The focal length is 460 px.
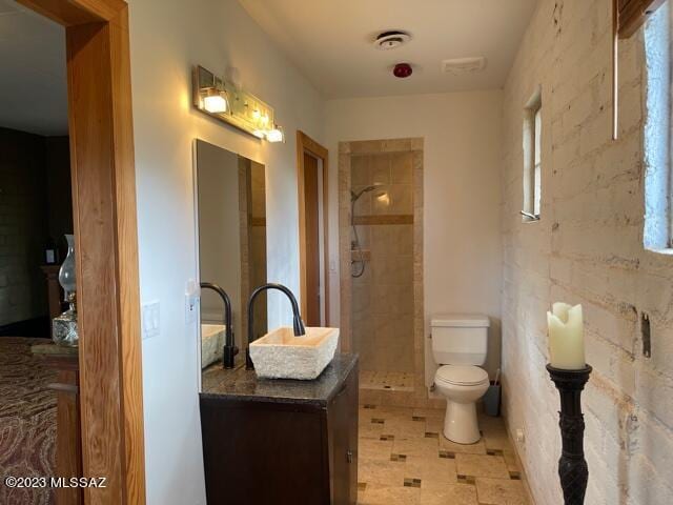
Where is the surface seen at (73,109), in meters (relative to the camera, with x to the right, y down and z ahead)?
(-0.79, -0.43, 1.38)

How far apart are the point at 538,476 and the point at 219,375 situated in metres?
1.59

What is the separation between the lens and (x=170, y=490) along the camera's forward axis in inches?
64.4

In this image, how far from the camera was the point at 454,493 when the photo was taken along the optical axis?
8.48 ft

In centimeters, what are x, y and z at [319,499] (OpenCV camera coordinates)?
(-7, 96, 180)

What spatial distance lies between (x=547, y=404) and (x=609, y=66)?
1.40m

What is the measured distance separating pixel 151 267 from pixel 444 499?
2.03 metres

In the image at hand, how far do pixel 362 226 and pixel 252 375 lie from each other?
2800mm

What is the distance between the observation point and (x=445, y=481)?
2.71 m

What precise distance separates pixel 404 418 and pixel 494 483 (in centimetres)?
105

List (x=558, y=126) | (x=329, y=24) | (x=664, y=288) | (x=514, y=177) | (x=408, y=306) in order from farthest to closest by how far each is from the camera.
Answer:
(x=408, y=306) > (x=514, y=177) > (x=329, y=24) > (x=558, y=126) > (x=664, y=288)

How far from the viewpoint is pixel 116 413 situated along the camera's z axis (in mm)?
1378

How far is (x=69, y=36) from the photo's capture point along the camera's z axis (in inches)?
53.6

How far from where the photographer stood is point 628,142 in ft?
3.84

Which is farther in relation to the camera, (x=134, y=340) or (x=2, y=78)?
(x=2, y=78)

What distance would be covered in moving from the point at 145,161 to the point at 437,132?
282 cm

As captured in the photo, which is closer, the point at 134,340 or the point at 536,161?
the point at 134,340

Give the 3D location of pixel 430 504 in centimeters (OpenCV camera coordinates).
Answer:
(50, 135, 249)

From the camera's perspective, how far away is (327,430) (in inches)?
69.5

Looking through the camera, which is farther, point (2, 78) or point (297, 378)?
point (2, 78)

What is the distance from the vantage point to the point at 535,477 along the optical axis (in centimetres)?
230

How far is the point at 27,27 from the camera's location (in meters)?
2.22

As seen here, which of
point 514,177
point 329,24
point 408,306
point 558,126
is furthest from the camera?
point 408,306
